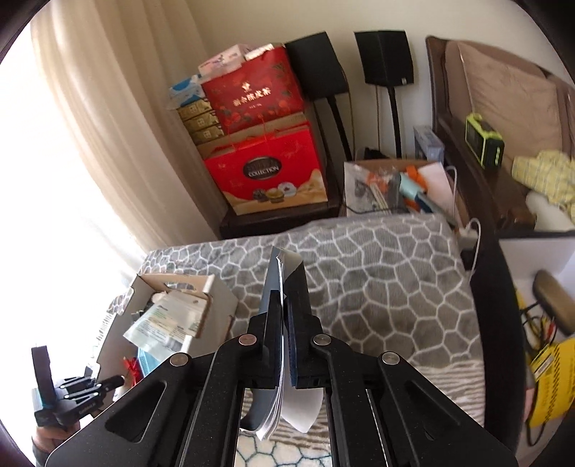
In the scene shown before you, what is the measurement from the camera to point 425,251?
0.243m

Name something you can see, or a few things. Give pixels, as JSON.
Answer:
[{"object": "dark-covered notebook", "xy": [276, 287]}]

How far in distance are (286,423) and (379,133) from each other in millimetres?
1022

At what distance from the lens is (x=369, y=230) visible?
0.300 metres

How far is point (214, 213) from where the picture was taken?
2.581 ft

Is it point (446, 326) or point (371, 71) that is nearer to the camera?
point (446, 326)

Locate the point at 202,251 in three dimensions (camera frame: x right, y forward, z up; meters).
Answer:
(-0.146, 0.391, -0.023)

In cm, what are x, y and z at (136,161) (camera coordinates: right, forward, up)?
(-37.2, 44.9, 19.8)

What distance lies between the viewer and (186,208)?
615 millimetres

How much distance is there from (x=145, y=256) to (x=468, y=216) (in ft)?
2.771

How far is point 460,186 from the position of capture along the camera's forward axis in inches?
18.37

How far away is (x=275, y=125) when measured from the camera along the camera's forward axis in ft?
1.933

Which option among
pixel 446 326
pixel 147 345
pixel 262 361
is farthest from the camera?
pixel 147 345

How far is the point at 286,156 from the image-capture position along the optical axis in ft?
1.898

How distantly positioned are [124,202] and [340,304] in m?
0.486

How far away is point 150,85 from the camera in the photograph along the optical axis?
18.67 inches

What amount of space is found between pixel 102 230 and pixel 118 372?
0.354 metres

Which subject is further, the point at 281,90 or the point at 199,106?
the point at 199,106
